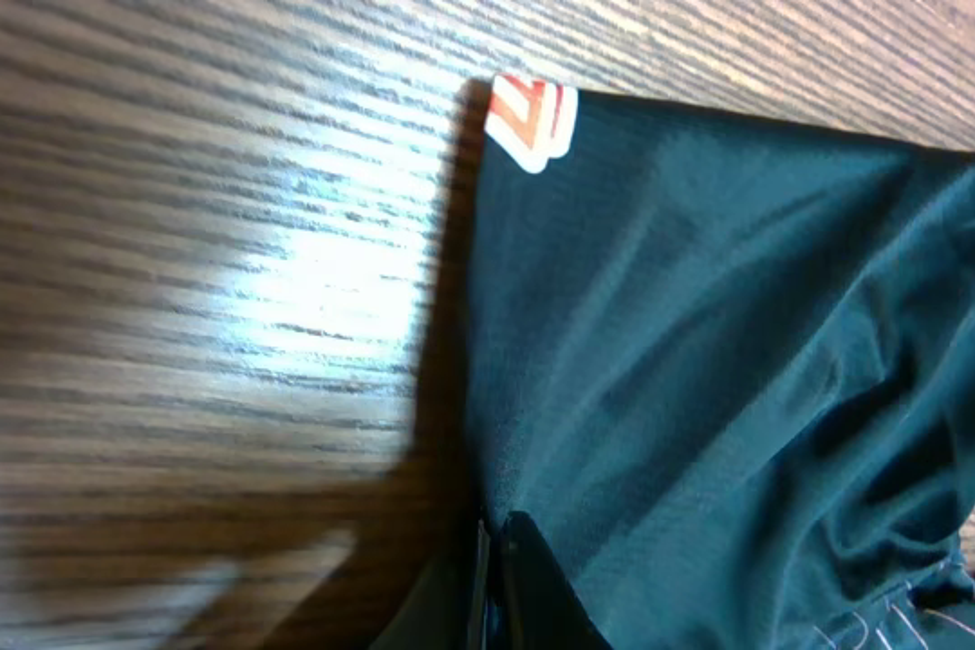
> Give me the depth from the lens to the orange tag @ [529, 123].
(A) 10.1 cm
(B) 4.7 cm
A
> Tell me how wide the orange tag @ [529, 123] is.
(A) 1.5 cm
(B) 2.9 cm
A
